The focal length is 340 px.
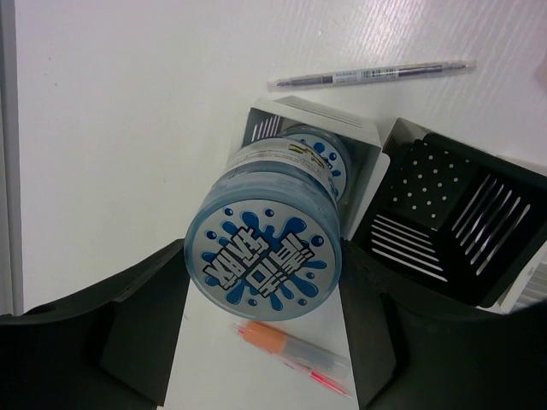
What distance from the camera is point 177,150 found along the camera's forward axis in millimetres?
319

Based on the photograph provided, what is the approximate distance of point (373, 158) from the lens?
18.4cm

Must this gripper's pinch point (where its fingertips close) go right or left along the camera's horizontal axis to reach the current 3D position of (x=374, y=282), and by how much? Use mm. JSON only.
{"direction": "right", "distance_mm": 34}

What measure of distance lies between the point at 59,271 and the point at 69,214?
0.292 ft

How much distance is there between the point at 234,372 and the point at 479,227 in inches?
12.63

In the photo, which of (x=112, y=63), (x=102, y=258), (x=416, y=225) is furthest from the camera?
(x=102, y=258)

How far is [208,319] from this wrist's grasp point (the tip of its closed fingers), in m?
0.271

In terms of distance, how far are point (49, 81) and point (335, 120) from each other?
0.305 metres

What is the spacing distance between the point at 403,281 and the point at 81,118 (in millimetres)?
349

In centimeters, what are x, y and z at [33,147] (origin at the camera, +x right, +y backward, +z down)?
(-26.4, -36.0, -6.3)

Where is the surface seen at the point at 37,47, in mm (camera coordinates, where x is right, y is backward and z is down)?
(-229, -317, -151)

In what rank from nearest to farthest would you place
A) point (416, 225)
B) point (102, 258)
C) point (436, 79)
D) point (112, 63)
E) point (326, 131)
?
point (326, 131) → point (436, 79) → point (416, 225) → point (112, 63) → point (102, 258)

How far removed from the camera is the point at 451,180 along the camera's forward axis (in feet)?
0.879

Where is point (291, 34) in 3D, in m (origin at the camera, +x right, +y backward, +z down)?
(0.011, -0.260, -0.133)

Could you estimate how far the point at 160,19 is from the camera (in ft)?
0.919

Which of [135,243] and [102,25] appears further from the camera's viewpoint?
[135,243]

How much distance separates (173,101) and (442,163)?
0.237 metres

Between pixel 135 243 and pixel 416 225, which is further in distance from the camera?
pixel 135 243

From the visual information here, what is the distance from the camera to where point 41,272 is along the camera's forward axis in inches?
16.81

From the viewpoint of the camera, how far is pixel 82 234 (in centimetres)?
38.7

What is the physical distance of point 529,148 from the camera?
0.811ft

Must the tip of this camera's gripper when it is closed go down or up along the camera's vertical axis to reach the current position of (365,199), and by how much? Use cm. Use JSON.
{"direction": "up", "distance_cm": 2.2}

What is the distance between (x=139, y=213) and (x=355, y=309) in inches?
11.77

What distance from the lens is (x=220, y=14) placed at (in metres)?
0.267

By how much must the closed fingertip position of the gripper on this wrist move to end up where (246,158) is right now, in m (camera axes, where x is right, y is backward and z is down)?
(-0.007, -0.001, -0.039)

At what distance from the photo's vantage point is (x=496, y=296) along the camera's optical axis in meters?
0.185
